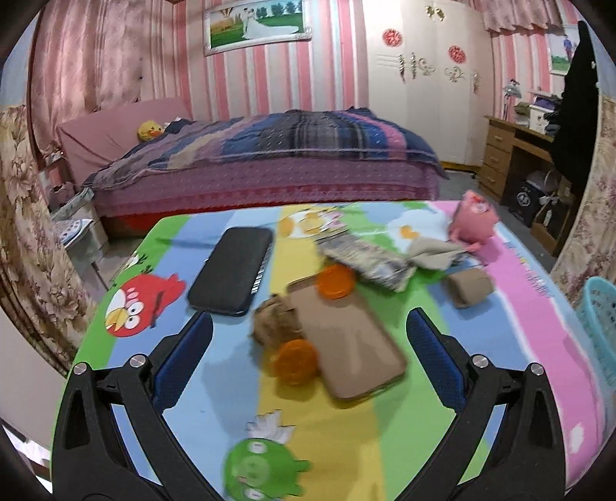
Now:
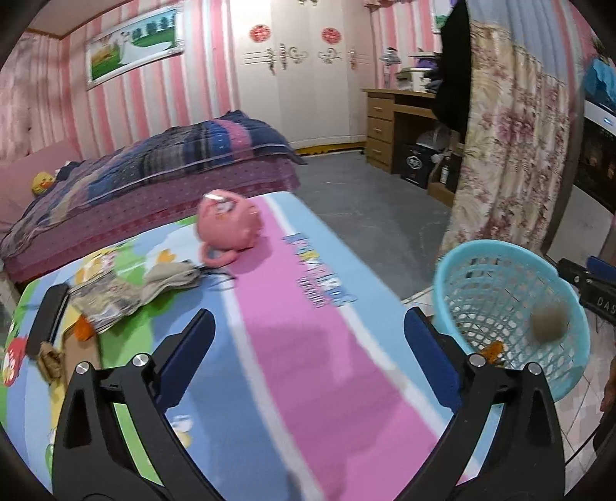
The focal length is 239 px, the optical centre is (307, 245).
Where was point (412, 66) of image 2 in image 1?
[530, 103]
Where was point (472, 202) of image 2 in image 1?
[580, 250]
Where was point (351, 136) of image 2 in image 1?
[465, 158]
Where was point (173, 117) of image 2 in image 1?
[296, 100]
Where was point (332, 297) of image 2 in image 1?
[545, 291]
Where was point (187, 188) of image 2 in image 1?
[337, 171]
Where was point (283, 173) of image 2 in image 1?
[430, 182]
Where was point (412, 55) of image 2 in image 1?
[531, 92]
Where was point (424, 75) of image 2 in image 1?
[544, 116]
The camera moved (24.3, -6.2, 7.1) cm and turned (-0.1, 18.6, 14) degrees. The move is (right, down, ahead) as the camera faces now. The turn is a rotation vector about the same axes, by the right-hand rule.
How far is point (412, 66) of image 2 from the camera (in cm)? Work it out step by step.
Match in image 1: (530, 103)
Lens distortion: too large to triangulate
Estimated depth ≈ 152.0 cm
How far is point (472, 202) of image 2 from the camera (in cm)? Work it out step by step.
Match in image 1: (580, 250)
Lens distortion: too large to triangulate
Estimated depth ≈ 59.9 cm
